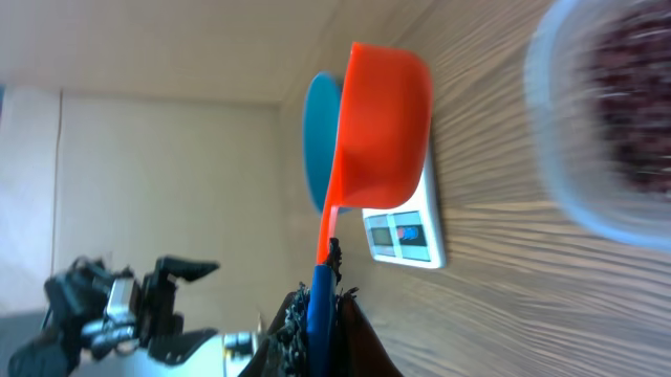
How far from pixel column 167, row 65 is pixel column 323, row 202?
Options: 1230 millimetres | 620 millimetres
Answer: 620 millimetres
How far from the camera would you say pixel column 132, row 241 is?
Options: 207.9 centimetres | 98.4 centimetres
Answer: 98.4 centimetres
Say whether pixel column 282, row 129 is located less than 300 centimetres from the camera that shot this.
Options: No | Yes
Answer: Yes
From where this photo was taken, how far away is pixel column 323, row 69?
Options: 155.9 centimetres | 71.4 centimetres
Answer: 71.4 centimetres
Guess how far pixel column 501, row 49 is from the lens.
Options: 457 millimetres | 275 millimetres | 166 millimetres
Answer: 275 millimetres
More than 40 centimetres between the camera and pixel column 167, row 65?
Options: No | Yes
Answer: Yes
